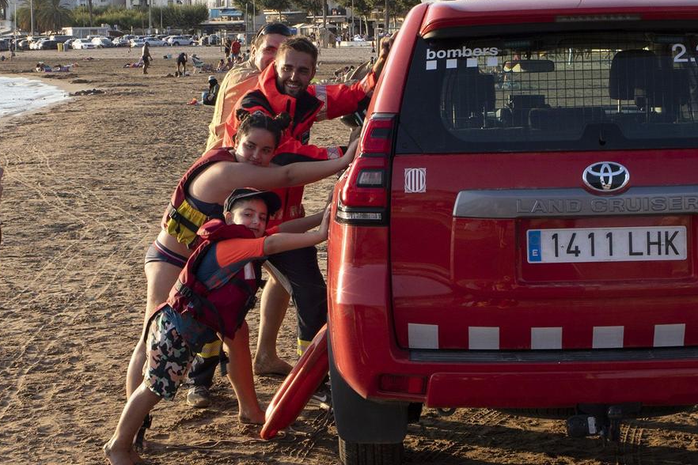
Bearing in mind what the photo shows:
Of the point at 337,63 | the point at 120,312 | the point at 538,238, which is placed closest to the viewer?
the point at 538,238

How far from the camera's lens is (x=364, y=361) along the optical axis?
14.2 feet

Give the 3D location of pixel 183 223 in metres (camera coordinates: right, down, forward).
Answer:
(-0.73, -0.04, 5.64)

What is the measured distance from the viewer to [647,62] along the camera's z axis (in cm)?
433

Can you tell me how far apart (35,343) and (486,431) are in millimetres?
3029

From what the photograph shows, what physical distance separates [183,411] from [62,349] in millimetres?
1463

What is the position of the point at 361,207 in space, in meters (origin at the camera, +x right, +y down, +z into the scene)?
(0.04, -0.08, 4.28)

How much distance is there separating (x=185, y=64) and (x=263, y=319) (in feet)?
182

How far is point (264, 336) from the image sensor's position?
6.80 m

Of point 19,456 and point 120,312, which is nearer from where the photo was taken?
point 19,456

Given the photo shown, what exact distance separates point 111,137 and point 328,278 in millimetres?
20493

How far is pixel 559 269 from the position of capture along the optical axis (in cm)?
420

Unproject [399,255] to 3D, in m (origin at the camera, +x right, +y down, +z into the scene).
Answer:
(0.17, 0.08, 4.28)

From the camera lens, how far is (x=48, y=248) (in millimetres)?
11214

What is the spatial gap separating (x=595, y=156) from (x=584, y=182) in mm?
100

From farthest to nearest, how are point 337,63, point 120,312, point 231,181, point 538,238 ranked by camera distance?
point 337,63 → point 120,312 → point 231,181 → point 538,238

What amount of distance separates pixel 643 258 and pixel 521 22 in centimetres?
88

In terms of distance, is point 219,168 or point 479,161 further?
point 219,168

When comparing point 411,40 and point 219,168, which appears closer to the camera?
point 411,40

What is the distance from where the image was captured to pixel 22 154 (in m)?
21.7

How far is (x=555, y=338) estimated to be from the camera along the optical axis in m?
4.24

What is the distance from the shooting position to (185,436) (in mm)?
5821

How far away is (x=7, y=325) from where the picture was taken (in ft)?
26.6
